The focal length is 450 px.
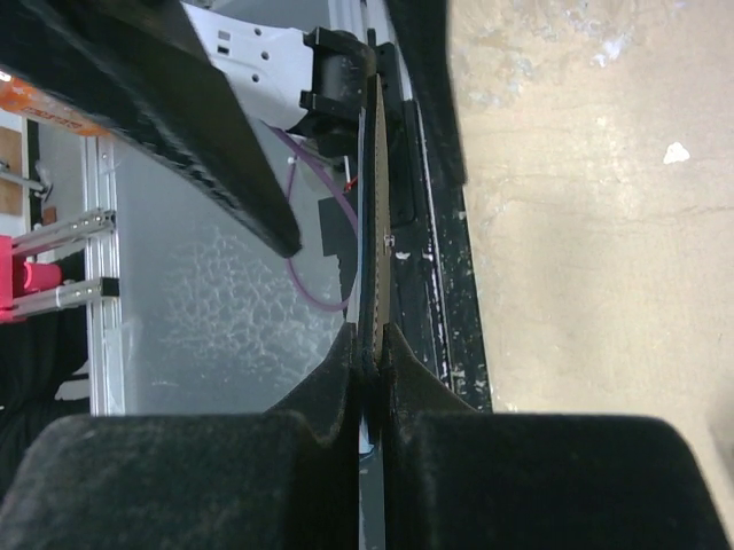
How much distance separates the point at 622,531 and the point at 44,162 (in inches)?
117.17

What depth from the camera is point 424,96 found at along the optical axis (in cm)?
10.2

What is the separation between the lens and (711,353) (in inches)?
13.57

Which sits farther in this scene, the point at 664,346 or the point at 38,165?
the point at 38,165

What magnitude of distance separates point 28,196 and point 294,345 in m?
2.525

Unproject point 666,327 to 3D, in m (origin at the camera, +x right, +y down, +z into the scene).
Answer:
(0.236, 0.037, 0.359)

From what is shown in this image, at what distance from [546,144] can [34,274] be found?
2.778 feet

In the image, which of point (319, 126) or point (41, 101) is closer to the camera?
point (319, 126)

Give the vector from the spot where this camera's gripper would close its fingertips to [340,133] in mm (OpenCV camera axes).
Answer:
(-28, -138, 223)

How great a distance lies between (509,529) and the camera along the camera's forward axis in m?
0.030

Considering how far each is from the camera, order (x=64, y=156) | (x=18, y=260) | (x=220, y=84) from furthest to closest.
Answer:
(x=64, y=156)
(x=18, y=260)
(x=220, y=84)

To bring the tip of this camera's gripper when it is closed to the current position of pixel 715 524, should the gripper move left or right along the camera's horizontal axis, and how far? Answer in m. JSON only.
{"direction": "right", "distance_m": 0.024}

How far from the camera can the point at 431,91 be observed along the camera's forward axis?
101 millimetres

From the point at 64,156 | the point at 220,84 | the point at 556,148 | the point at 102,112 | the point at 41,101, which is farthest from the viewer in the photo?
the point at 64,156

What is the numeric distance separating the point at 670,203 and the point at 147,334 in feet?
2.142

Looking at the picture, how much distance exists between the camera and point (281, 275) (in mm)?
540

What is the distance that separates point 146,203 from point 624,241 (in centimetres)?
62.6

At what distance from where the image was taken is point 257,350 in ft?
1.807

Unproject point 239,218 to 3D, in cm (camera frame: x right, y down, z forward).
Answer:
(-3.6, -1.7, 11.9)

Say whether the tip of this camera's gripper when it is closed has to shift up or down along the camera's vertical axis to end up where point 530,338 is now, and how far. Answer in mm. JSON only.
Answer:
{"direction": "down", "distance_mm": 37}

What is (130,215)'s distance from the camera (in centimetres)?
68.1

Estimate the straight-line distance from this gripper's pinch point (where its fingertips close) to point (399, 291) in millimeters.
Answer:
320

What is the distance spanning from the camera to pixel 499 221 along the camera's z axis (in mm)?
428

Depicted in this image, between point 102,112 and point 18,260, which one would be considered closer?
point 102,112

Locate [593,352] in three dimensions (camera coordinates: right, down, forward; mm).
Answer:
(188, 61, 384)

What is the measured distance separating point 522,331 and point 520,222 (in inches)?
3.98

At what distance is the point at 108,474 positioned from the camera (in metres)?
0.032
